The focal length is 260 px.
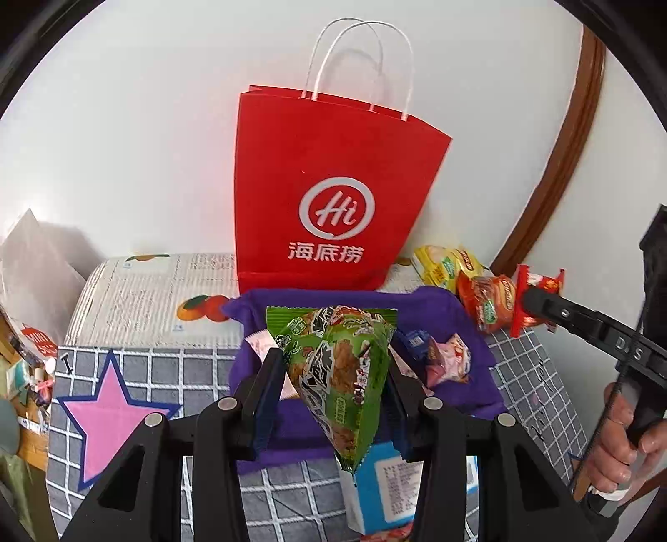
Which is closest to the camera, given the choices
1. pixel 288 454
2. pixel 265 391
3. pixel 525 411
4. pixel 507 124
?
pixel 265 391

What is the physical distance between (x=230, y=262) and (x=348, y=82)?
33.1cm

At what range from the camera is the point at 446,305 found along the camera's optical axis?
1.284ft

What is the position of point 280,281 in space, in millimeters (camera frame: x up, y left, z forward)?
(12, 66, 345)

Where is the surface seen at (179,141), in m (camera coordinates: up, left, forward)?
(0.202, 0.203, 0.261)

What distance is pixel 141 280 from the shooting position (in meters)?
0.327

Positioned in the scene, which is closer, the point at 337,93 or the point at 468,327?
the point at 337,93

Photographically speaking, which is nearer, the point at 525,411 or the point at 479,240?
the point at 525,411

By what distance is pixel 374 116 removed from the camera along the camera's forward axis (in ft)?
0.651

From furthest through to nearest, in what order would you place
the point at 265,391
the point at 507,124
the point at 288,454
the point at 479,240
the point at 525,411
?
the point at 479,240
the point at 507,124
the point at 525,411
the point at 288,454
the point at 265,391

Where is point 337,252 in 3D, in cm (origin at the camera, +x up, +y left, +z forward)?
(4.7, -1.2, 32.6)

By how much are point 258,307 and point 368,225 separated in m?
0.169

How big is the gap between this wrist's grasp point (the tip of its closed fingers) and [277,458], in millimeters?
144

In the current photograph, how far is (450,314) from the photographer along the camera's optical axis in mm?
384

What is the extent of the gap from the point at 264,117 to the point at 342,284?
25.2 centimetres

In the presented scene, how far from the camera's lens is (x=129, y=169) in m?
0.258

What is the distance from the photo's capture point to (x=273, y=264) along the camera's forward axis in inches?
12.75

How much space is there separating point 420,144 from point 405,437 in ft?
0.874

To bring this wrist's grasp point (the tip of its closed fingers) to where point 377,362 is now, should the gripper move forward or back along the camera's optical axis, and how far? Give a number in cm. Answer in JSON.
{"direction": "back", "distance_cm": 4.2}

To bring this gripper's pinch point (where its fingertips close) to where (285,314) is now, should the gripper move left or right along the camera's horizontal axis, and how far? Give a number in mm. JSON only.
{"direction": "left", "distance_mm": 22}

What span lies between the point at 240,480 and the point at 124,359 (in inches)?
7.85

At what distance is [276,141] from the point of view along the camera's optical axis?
0.202m

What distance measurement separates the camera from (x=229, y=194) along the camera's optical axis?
1.130 ft

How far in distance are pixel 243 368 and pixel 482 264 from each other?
68.9cm

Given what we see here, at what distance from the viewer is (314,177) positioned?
9.41 inches

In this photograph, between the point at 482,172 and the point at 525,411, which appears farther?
the point at 482,172

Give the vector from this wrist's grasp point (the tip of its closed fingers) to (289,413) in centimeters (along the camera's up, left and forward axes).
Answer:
(-10.1, 4.3, 12.6)
